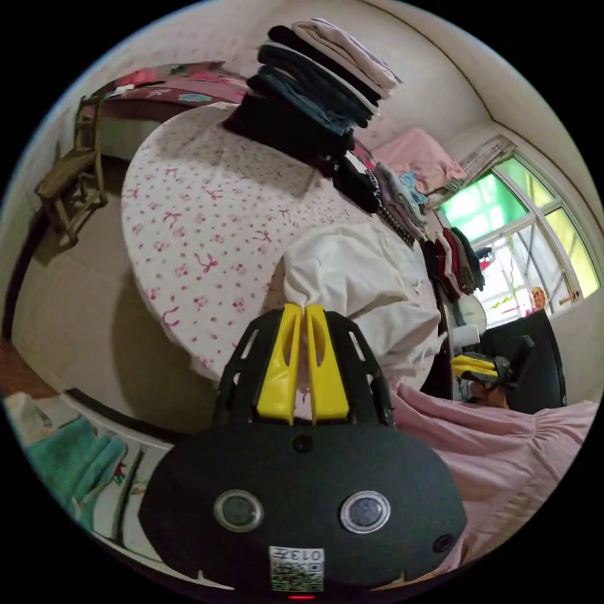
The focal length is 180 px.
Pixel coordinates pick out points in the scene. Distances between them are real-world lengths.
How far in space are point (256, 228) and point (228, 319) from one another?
6.45 inches

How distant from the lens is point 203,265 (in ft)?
0.692

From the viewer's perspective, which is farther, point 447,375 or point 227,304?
point 447,375

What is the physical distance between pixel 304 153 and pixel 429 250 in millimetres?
898

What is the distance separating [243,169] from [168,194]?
176mm

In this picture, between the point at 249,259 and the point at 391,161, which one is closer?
the point at 249,259

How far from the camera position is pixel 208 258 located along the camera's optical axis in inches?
8.55

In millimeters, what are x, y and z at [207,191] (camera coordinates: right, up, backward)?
(-166, 198, -240)

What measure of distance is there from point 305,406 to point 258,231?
285mm

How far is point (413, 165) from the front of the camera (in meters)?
1.365

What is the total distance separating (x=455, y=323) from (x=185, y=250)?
1.317 metres

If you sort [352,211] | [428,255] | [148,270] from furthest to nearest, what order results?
[428,255], [352,211], [148,270]

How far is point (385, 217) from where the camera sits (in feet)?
2.163

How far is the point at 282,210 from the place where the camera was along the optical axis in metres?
0.324

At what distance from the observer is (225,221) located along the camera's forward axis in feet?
0.809

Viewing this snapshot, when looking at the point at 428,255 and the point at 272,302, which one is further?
the point at 428,255

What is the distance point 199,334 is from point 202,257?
0.340 ft

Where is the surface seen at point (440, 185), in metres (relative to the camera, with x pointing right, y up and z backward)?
(1.519, 1.340, -1.325)

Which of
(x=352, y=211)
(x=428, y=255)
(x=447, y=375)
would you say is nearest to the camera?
(x=352, y=211)

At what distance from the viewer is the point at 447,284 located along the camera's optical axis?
0.802 metres

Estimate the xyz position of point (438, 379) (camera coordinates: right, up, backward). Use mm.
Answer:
(659, -350, -670)

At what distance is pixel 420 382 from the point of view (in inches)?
17.99

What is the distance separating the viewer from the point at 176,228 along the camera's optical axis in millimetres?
198
